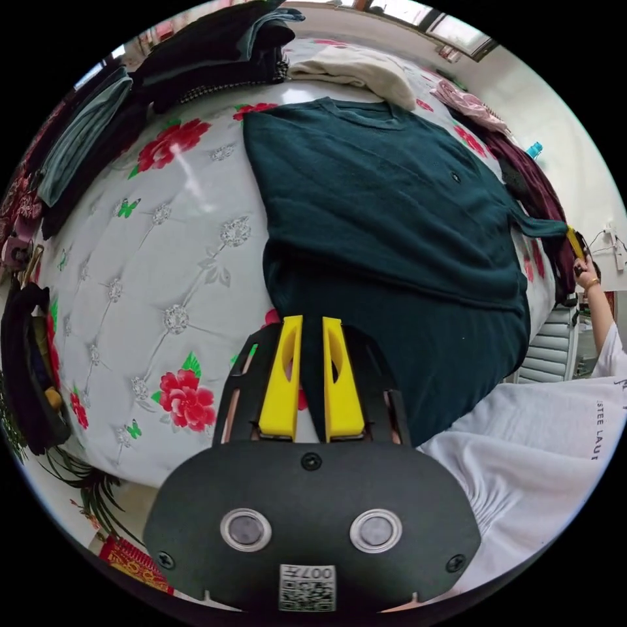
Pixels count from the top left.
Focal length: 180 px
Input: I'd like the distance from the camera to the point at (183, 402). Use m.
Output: 0.159 meters
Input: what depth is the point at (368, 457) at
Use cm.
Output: 4.6 centimeters
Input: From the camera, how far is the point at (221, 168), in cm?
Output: 16.4 centimeters
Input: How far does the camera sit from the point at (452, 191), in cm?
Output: 19.3 centimeters
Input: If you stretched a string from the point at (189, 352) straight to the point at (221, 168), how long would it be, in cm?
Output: 22.2 centimeters
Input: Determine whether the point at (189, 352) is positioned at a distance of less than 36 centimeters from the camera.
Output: Yep
